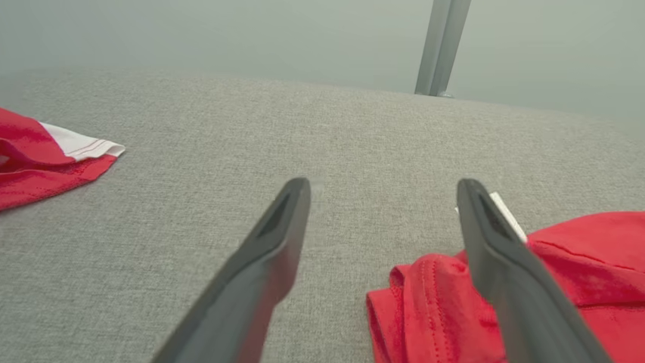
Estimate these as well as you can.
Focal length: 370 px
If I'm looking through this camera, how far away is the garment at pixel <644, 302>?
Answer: 0.176 m.
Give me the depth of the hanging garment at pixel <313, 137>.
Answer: I'd need a view that shows the hanging garment, and this one doesn't.
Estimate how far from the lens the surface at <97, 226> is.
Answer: 0.217 m.
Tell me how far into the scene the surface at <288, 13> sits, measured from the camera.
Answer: 0.613 m.
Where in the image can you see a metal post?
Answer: <451, 1>
